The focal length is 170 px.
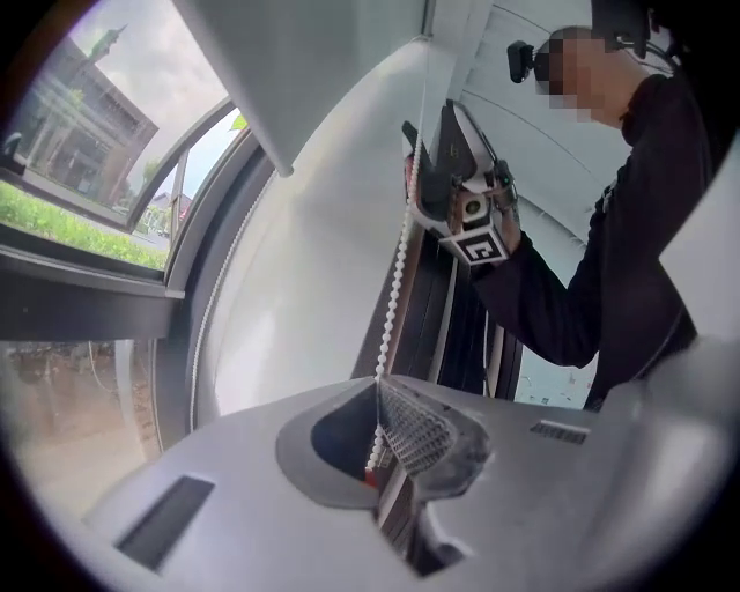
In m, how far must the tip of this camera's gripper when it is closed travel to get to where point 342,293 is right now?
0.133

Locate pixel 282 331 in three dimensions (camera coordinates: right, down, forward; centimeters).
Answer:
(-11.7, 4.7, 21.3)

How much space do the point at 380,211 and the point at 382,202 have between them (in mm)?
15

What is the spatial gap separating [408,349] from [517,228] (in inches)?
9.14

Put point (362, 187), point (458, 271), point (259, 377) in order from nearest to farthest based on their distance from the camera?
point (259, 377) < point (362, 187) < point (458, 271)

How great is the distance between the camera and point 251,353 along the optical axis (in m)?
0.207

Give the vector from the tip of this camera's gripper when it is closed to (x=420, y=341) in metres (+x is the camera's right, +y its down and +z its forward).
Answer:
(0.070, 0.020, 0.159)

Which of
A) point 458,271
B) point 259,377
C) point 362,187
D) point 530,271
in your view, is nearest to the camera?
point 530,271

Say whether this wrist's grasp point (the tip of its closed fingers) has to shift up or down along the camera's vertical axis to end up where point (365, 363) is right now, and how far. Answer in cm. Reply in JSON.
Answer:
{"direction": "down", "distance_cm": 3.1}

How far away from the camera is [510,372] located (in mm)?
370

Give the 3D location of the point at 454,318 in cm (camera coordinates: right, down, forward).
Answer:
(19.7, 5.4, 38.8)

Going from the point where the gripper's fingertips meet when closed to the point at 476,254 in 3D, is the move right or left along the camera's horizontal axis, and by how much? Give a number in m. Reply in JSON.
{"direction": "right", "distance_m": 0.119}

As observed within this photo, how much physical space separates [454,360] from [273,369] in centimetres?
37.6

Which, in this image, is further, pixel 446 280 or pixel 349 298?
pixel 446 280

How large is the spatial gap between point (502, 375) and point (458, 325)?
0.199 meters

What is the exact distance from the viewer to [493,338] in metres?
0.387

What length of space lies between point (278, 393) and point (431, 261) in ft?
1.014

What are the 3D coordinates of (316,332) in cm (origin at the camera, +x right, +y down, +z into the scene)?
(-7.1, 4.7, 21.5)

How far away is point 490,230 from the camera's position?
15.1 centimetres

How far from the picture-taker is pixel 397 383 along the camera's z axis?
0.312 feet

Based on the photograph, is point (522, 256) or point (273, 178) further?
point (273, 178)

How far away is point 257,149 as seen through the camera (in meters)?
0.204

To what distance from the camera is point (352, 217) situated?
9.30 inches

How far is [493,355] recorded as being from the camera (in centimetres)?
38.3

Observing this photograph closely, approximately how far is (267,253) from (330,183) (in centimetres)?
14.5

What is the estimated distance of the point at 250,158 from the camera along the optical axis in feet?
0.663
